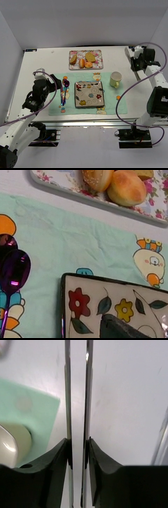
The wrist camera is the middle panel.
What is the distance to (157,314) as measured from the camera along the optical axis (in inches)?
17.73

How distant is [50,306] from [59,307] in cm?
1.3

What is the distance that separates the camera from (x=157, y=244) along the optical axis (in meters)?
0.526

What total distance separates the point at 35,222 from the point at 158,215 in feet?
0.837

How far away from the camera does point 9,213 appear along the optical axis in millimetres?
375

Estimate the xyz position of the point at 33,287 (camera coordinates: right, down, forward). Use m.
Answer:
(-0.065, 0.043, 0.357)

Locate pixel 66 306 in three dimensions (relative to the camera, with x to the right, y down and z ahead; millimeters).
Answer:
(-22, 67, 356)

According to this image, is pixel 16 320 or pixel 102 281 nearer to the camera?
pixel 16 320

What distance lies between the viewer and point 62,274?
371 millimetres

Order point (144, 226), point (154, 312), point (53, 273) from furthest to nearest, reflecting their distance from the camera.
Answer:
point (144, 226), point (154, 312), point (53, 273)

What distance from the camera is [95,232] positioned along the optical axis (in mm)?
452

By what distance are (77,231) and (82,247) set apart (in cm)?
2.5

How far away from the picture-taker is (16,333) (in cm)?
32.2

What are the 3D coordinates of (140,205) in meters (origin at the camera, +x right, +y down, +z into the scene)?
(0.097, -0.084, 0.533)

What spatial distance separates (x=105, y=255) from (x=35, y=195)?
13.8 centimetres

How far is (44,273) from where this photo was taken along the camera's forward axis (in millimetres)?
373

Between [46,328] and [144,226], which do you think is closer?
[46,328]

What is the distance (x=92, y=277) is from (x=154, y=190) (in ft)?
0.849

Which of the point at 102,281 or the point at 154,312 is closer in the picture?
the point at 102,281

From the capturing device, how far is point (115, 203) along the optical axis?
0.485 metres

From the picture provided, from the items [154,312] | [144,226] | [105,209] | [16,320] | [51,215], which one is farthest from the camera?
[144,226]

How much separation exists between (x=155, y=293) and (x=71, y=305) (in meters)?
0.155

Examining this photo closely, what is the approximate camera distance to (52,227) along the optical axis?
1.336ft
